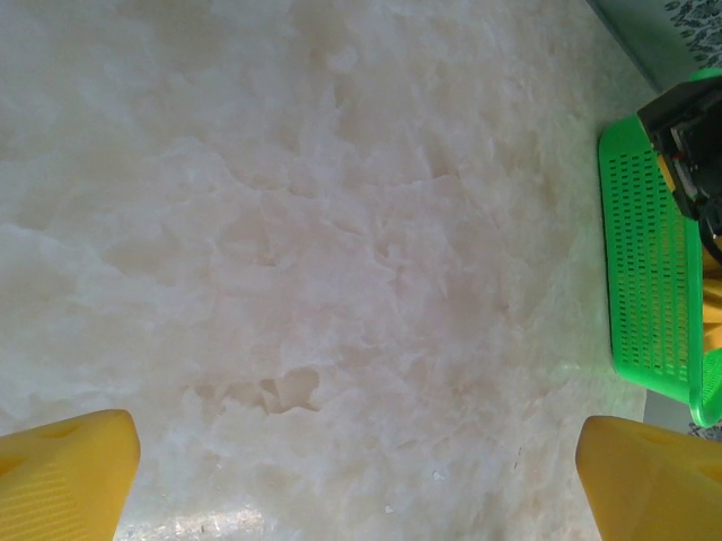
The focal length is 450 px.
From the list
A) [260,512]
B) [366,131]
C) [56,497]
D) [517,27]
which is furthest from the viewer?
[517,27]

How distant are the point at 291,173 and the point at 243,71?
0.193 feet

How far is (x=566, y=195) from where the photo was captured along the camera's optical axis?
457 mm

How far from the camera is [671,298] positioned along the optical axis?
455 mm

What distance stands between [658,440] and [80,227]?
21.4 cm

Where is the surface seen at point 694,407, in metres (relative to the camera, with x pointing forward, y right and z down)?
(0.456, 0.354, 0.139)

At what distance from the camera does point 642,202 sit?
0.46m

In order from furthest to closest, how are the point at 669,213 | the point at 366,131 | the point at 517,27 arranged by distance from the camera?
the point at 669,213 → the point at 517,27 → the point at 366,131

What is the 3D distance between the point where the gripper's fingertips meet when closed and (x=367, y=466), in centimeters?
22.8

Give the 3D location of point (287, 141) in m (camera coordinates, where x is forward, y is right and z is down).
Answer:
(0.254, -0.038, -0.076)

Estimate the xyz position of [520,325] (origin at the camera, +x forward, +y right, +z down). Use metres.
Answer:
(0.412, 0.156, 0.047)

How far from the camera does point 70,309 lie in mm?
191

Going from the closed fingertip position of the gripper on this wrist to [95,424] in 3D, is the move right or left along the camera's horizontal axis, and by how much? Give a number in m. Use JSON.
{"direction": "left", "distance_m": 0.050}

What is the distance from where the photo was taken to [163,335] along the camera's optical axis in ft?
0.71

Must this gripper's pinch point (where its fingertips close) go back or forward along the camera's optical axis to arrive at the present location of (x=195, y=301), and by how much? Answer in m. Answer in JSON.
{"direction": "forward", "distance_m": 0.131}

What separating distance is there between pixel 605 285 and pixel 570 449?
0.19 m

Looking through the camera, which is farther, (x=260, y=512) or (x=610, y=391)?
(x=610, y=391)

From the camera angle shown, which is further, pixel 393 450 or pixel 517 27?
pixel 517 27

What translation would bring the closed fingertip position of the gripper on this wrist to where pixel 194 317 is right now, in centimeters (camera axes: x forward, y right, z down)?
(13.1, -8.1, -1.2)

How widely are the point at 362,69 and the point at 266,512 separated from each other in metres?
0.28

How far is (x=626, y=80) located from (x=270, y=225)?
52.3 cm

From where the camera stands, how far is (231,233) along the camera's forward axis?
23.5 cm

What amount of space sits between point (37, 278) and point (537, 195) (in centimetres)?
39.7

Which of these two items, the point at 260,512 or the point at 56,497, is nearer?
the point at 56,497

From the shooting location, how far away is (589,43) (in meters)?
0.47

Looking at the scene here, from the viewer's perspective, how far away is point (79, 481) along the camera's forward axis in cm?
7.7

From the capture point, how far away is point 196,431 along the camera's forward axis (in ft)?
0.75
